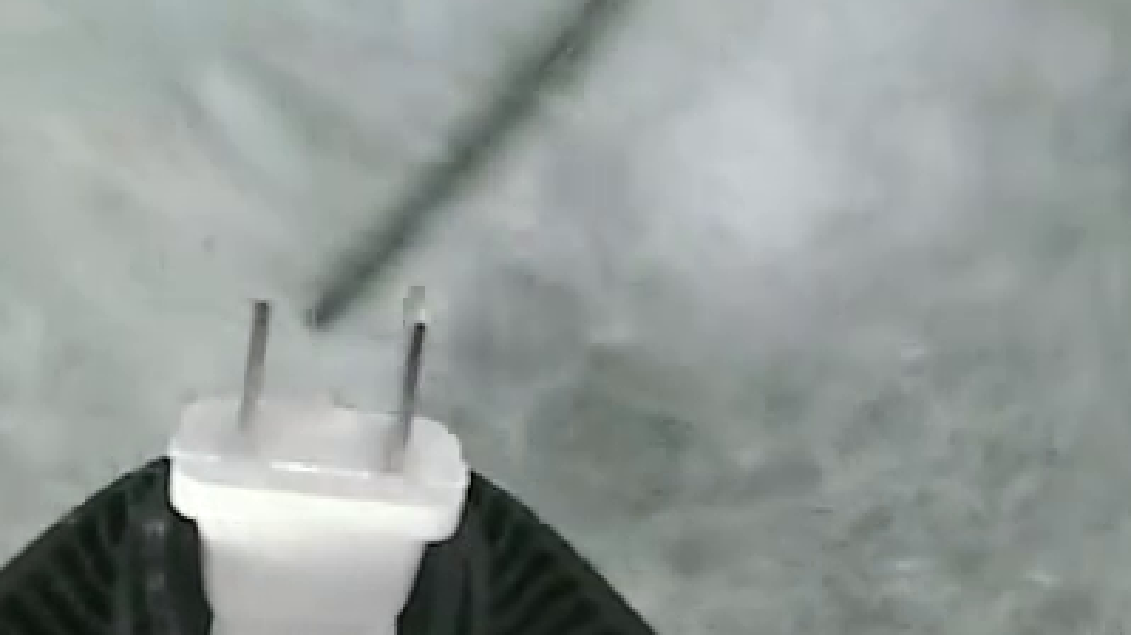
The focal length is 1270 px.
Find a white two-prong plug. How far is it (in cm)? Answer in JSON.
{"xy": [316, 471], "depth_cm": 11.5}
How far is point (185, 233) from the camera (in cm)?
16.0
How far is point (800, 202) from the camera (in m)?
0.159
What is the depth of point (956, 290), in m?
0.165
